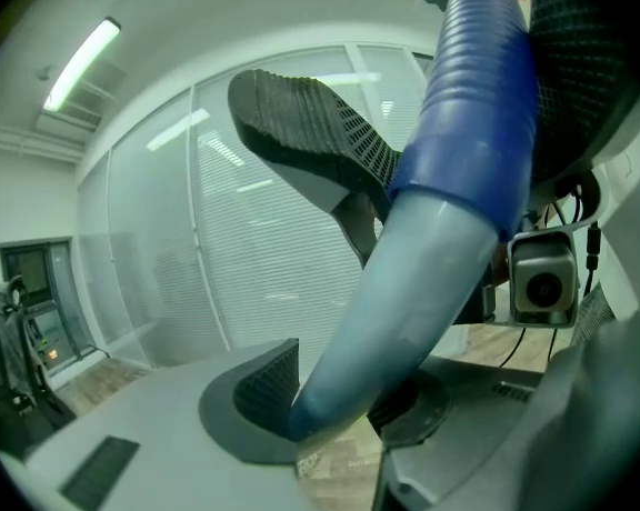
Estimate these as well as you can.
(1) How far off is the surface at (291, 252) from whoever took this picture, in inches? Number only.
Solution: 37.2
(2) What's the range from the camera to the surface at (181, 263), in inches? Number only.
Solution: 38.4
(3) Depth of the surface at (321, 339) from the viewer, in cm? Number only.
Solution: 100.4
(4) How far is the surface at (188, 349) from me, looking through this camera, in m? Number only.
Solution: 1.072
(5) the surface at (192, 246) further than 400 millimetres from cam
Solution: yes
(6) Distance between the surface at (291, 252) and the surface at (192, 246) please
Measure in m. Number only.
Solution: 0.681
